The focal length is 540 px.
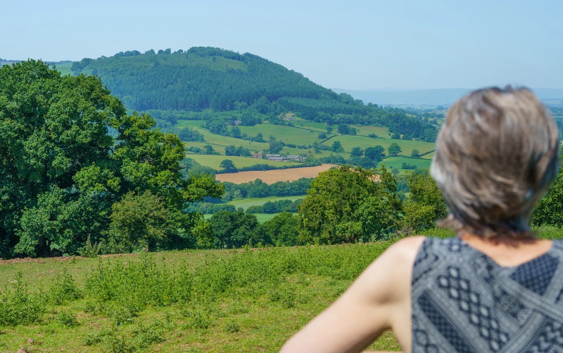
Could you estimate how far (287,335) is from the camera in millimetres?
10181

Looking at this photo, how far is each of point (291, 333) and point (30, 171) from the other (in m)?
22.5

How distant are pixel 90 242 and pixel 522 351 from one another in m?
26.3

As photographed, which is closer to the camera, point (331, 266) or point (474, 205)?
point (474, 205)

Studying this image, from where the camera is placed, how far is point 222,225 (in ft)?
178

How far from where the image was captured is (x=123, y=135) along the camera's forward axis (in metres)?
33.4

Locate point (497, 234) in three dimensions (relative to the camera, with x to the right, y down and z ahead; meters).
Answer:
(0.50, 0.13, 1.26)

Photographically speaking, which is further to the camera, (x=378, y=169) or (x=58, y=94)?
(x=378, y=169)

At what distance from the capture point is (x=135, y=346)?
9.53 metres

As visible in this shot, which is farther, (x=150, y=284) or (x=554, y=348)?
(x=150, y=284)

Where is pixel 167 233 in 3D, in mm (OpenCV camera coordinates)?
(-6457, 3190, 30205)

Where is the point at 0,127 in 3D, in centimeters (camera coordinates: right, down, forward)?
(-1375, -242, 2596)

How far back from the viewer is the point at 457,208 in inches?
50.0

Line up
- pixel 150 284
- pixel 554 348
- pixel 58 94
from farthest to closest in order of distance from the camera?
pixel 58 94 > pixel 150 284 > pixel 554 348

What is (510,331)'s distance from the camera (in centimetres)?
121

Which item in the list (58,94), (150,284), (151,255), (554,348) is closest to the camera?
(554,348)

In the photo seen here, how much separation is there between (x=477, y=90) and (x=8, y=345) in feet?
34.0

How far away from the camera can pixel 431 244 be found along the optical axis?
1.25 meters

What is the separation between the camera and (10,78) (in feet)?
94.6

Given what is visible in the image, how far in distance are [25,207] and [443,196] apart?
3014 centimetres

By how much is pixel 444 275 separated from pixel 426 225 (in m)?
32.3

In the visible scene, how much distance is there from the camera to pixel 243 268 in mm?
15492

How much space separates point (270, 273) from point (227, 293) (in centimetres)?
181
